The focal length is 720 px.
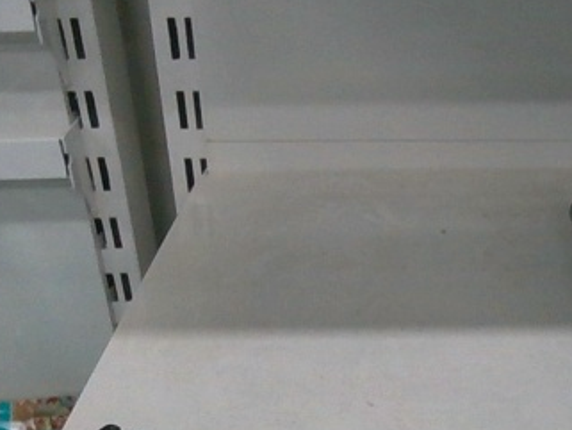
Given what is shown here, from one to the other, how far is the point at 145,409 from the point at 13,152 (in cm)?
28.4

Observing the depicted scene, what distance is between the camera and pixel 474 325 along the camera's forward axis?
13.06 inches

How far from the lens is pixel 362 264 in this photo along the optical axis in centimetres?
39.5

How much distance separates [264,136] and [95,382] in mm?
252

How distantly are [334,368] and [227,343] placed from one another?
2.16 inches

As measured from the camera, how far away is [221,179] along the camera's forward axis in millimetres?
519

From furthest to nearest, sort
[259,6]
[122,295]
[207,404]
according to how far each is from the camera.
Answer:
1. [122,295]
2. [259,6]
3. [207,404]

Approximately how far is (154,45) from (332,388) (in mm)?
308

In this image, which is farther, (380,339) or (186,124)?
(186,124)

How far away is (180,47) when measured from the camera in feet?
1.644

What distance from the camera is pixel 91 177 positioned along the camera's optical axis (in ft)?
1.798

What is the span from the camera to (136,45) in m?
0.522

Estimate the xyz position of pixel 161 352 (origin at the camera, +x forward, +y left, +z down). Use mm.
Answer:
(333, 57, 63)

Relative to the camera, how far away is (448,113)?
0.500 meters

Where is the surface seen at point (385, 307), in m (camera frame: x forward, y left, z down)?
(0.354, -0.049, 0.046)

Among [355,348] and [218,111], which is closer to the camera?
[355,348]

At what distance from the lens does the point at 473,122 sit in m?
0.500

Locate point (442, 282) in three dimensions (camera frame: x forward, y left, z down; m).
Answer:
(0.372, -0.082, 0.035)

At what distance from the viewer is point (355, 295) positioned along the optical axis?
0.367m

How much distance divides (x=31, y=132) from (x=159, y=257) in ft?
0.556

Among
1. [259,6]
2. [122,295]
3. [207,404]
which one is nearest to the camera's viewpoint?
[207,404]

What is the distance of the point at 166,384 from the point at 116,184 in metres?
0.270

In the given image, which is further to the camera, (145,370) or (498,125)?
(498,125)
